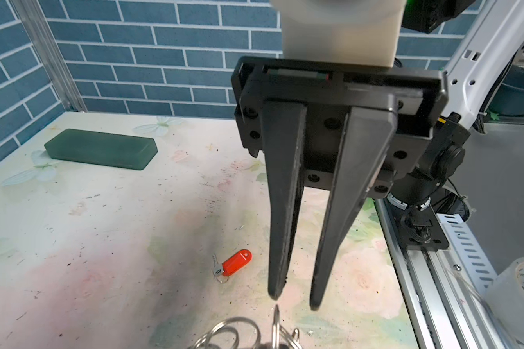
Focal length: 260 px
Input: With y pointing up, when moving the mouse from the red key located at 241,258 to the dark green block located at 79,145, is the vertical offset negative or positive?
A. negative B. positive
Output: B
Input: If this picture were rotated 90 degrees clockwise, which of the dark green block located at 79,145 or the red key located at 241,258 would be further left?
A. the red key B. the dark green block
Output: A
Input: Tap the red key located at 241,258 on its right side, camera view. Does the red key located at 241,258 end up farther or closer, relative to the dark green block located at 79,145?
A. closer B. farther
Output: A
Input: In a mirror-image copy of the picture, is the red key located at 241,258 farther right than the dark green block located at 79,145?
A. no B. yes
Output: A
